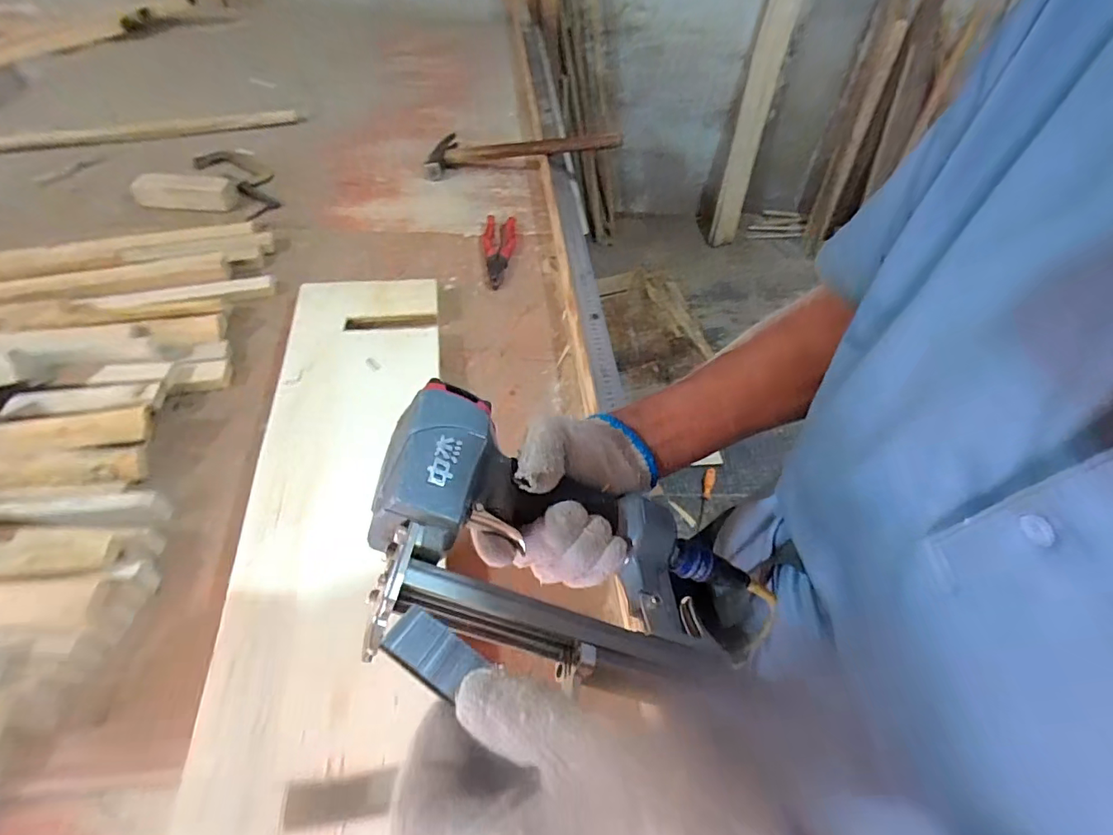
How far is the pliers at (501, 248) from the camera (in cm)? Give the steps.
Edge pixels: (494, 216), (490, 289)
Real size across the line of sight ~ 12.5 cm
Size in pixels = sqrt((494 - 490)**2 + (289 - 216)**2) = 73 px
Focal length ~ 520 px
Depth = focal length * real size / size in pixels = 520 * 12.5 / 73 = 89.0 cm
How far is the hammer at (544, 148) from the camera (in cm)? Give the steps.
Edge pixels: (423, 166), (617, 133)
Real size across the line of sight ~ 38.4 cm
Size in pixels = sqrt((617 - 423)**2 + (166 - 133)**2) = 197 px
Depth = focal length * real size / size in pixels = 520 * 38.4 / 197 = 101.4 cm
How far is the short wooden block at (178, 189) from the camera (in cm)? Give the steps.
Edge pixels: (129, 189), (239, 195)
Real size across the line of sight ~ 20.3 cm
Size in pixels = sqrt((239 - 129)**2 + (195 - 189)**2) = 110 px
Depth = focal length * real size / size in pixels = 520 * 20.3 / 110 = 96.0 cm
